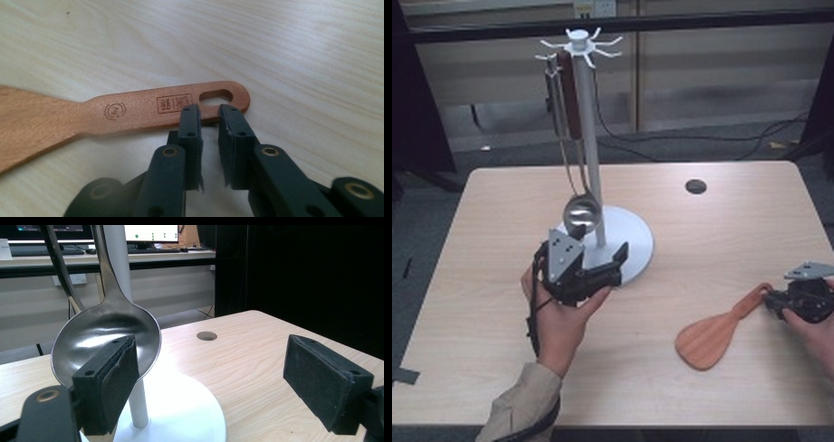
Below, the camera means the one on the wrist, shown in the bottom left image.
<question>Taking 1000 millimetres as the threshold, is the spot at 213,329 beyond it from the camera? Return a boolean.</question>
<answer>False</answer>
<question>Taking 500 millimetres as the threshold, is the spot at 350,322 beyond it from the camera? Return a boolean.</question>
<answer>True</answer>
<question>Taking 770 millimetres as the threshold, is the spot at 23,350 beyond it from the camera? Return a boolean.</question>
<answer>True</answer>
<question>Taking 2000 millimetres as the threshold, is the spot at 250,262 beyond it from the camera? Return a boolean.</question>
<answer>False</answer>
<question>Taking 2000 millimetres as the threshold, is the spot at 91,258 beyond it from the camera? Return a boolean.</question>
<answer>False</answer>
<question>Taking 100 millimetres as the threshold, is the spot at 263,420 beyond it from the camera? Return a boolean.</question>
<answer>True</answer>
